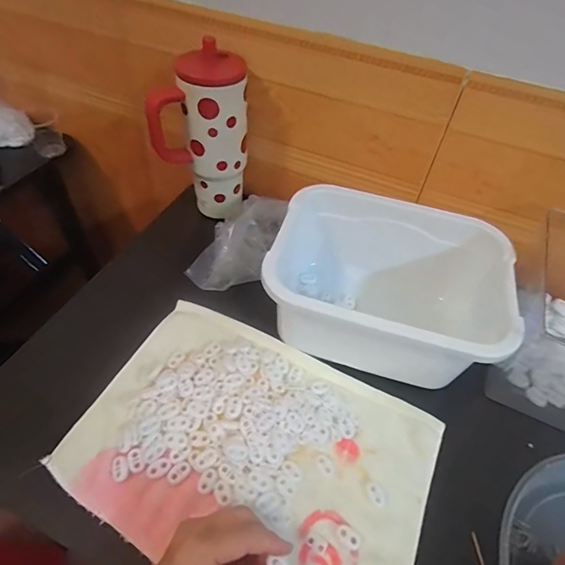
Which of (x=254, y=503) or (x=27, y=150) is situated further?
(x=27, y=150)

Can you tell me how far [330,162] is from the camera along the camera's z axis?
0.573 metres

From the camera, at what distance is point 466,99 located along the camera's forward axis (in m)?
0.431

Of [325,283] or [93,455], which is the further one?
[325,283]

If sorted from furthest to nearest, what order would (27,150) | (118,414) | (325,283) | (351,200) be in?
(27,150) > (325,283) > (351,200) > (118,414)

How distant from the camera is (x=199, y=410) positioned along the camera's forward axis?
0.403 metres

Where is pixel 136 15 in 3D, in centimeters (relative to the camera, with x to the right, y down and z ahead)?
(-20.0, -36.4, 53.6)

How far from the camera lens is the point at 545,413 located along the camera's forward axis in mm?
444

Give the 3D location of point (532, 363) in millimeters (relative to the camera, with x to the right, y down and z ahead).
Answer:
(294, 95, 462)

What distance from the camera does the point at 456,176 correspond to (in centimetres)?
49.7

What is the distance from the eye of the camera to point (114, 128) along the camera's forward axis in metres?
0.752

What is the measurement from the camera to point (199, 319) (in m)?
0.490

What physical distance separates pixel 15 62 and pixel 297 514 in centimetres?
90.4

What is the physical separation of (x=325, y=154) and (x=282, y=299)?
0.267 m

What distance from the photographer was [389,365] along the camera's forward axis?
17.47 inches

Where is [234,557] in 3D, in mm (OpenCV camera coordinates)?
(-35, 198, 283)

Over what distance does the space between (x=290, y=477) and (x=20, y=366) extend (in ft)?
1.082

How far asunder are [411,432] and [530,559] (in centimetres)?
13.9

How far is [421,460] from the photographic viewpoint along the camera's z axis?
39.0 cm

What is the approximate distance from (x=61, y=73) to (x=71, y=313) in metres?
0.570

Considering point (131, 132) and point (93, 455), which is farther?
point (131, 132)

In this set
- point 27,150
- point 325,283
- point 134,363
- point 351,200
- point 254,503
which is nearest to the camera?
point 254,503

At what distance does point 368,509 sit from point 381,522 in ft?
0.048
